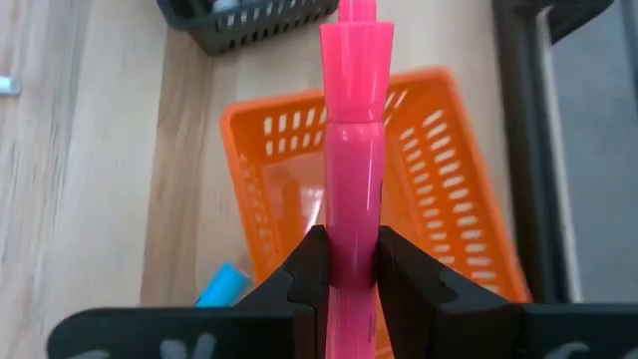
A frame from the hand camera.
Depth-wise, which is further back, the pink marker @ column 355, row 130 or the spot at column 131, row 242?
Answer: spot at column 131, row 242
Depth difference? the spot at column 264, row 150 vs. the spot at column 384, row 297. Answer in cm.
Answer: 8.4
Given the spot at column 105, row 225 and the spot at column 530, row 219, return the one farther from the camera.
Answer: spot at column 530, row 219
